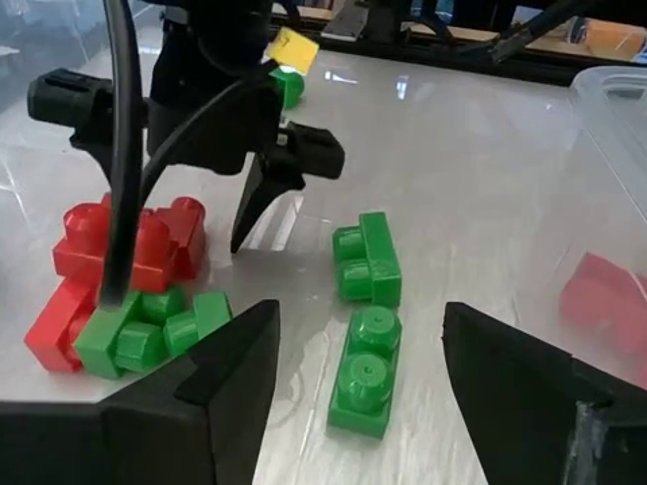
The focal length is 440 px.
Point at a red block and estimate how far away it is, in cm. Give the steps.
Position in the image: (70, 305)
Edges: (48, 370), (69, 279)
Size in the image = √((69 - 48)² + (370 - 279)²) = 93 px
Actual size ≈ 5.4 cm
Depth = focal length × actual size / size in the image = 440 × 5.4 / 93 = 25.5 cm
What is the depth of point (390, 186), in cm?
40.1
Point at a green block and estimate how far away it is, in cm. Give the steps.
Position in the image: (364, 251)
Edges: (336, 265), (396, 258)
Size in the image = √((396 - 336)² + (265 - 258)²) = 60 px
Actual size ≈ 4.1 cm
Depth = focal length × actual size / size in the image = 440 × 4.1 / 60 = 30.1 cm
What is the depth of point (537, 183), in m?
0.41
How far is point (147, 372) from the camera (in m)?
0.26
